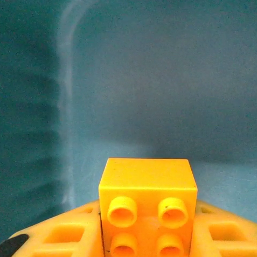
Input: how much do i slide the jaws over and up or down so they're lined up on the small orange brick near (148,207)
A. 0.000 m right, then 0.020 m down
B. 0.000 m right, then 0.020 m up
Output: B. 0.000 m right, then 0.020 m up
